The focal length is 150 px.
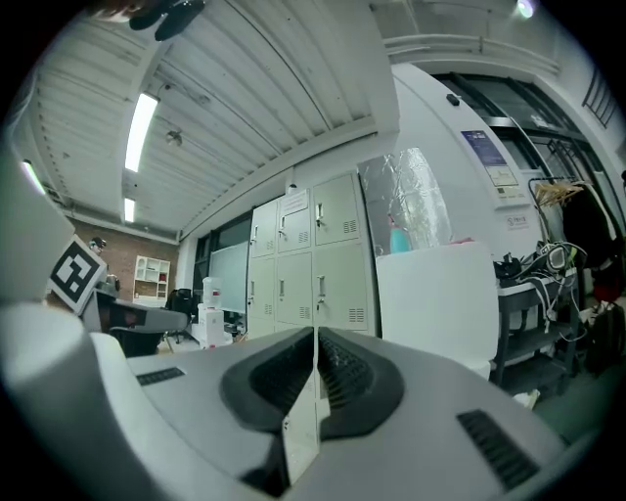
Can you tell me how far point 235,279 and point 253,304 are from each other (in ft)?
5.349

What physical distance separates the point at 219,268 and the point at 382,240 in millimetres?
3003

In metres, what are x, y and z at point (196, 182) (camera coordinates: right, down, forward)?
(-1.972, -1.145, 1.930)

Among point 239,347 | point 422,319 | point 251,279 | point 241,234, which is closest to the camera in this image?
point 239,347

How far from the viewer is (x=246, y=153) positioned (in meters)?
1.681

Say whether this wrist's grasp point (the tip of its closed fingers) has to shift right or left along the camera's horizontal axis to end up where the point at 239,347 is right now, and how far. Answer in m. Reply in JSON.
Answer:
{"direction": "left", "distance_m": 0.035}

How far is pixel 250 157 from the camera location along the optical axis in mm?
1765

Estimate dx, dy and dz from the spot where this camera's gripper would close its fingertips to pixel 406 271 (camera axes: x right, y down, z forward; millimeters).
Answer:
(387, 31, 449)

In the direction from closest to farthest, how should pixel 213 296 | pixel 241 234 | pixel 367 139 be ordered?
pixel 367 139
pixel 213 296
pixel 241 234

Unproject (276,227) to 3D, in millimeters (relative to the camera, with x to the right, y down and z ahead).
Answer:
(-280, -173, 1041)

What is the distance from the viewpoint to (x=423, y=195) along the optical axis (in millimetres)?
692

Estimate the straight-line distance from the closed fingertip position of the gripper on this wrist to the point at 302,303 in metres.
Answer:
0.744

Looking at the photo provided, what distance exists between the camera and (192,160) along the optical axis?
4.977 ft

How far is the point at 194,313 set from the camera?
89.46 inches

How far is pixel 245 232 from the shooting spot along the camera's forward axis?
2.485 meters

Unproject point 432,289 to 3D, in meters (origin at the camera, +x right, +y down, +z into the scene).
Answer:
(0.469, 0.150, 0.489)

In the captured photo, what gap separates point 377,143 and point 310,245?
4.622 feet

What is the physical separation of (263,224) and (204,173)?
1776 mm

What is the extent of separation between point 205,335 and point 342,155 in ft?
9.137

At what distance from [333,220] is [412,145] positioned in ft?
4.177

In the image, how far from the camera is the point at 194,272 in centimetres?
309.9

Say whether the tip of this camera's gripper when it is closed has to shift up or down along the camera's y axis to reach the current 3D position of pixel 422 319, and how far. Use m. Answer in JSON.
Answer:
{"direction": "down", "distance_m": 0.219}

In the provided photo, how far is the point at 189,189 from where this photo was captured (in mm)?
2022

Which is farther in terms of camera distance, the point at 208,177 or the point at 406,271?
the point at 208,177

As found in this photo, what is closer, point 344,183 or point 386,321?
point 386,321

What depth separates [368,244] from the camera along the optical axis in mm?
708

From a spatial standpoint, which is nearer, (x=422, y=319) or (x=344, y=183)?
(x=422, y=319)
